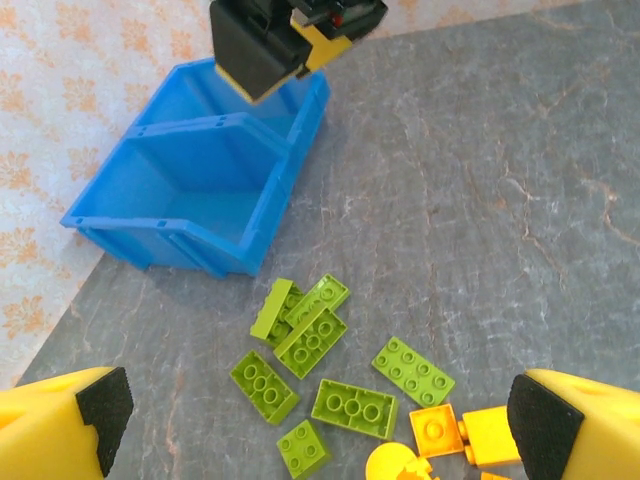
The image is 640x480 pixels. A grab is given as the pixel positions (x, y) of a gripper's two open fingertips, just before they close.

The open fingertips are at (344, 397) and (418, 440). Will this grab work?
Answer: No

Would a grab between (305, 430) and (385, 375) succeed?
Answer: No

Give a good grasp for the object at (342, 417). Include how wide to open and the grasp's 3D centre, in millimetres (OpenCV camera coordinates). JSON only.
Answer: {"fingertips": [[350, 446], [366, 379]], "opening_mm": 54, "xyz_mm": [36, 141, 324]}

